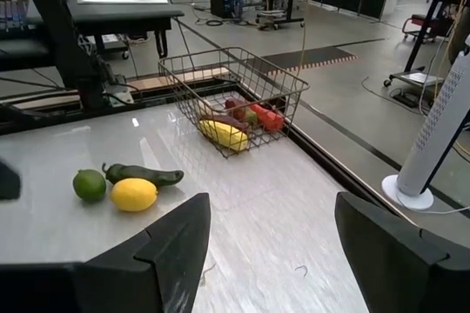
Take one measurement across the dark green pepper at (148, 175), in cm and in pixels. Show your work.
Actual size ≈ 13.1 cm
Edge pixels: (103, 172), (182, 178)
Apparent size = √((182 − 103)² + (178 − 172)²) = 79 px
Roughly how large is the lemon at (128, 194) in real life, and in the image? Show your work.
Actual size ≈ 7.0 cm
Edge pixels: (110, 194), (157, 194)
Apparent size = 157 − 110 = 47 px
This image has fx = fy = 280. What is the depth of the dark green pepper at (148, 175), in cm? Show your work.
Depth = focal length × actual size / apparent size = 280 × 13.1 / 79 = 46.4 cm
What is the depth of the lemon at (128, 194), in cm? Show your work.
Depth = focal length × actual size / apparent size = 280 × 7.0 / 47 = 41.7 cm
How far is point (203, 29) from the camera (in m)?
4.355
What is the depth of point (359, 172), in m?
1.828
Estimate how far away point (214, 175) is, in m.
0.528
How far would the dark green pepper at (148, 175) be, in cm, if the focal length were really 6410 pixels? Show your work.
Depth = focal length × actual size / apparent size = 6410 × 13.1 / 79 = 1062.9 cm
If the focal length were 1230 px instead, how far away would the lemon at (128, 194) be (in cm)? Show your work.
Depth = focal length × actual size / apparent size = 1230 × 7.0 / 47 = 183.2 cm
